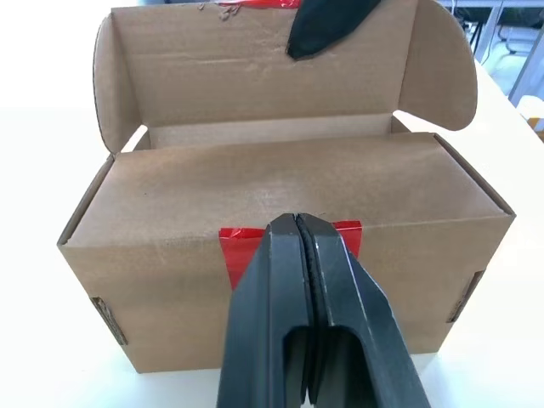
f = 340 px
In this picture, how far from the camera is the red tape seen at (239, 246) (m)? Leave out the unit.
0.121

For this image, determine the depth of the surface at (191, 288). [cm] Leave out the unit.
13.7

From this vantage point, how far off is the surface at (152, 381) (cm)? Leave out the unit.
15.9

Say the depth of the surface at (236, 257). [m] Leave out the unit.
0.124

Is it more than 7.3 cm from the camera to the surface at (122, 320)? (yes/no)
Yes.

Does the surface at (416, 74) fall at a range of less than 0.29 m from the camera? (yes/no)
Yes.

